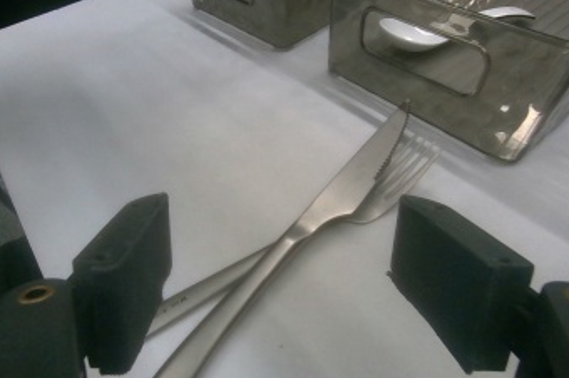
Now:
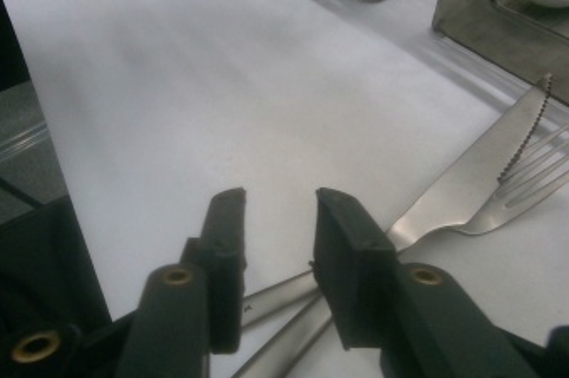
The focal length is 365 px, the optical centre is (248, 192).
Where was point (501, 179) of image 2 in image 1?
[377, 178]
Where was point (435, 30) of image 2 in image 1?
[331, 71]
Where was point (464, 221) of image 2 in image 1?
[351, 211]
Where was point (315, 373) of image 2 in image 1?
[242, 345]
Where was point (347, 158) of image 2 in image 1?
[264, 173]
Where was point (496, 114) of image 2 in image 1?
[374, 130]
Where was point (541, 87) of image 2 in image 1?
[403, 109]
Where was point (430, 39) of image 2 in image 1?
[328, 77]
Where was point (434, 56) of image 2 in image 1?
[331, 90]
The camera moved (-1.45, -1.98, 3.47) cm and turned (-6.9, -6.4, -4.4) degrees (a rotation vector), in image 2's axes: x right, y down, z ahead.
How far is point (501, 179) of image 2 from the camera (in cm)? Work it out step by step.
Match in image 1: (377, 178)
Lens distortion: small
Corrected for the turn = (377, 178) rotated by (6.9, 6.4, 4.4) degrees = (429, 144)
Disparity in x = 429 - 501 = -72 px
Pixels from centre = 429 - 248 = 181 px
Depth = (focal length · move right - pixels from centre · move ahead) / disparity = (365 · (-1.45) - 181 · 3.47) / (-72) = (-529.25 - 628.07) / (-72) = -1157.32 / (-72) = 16.1 cm
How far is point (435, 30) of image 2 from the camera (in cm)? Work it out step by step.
Match in image 1: (331, 71)
Lens distortion: small
Corrected for the turn = (331, 71) rotated by (6.9, 6.4, 4.4) degrees = (392, 24)
Disparity in x = 392 - 435 = -43 px
Pixels from centre = 392 - 248 = 144 px
Depth = (focal length · move right - pixels from centre · move ahead) / disparity = (365 · (-1.45) - 144 · 3.47) / (-43) = (-529.25 - 499.68) / (-43) = -1028.93 / (-43) = 23.9 cm
